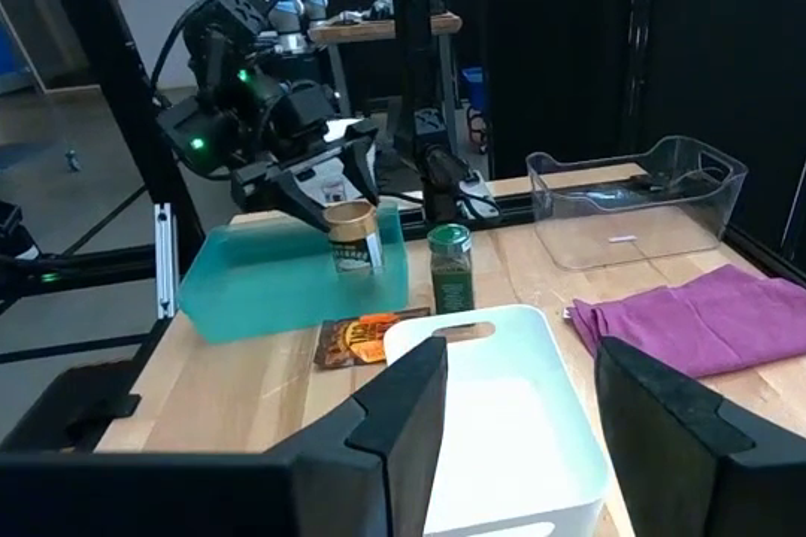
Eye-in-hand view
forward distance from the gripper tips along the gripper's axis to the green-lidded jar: 380mm
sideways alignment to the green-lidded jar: 35mm to the left
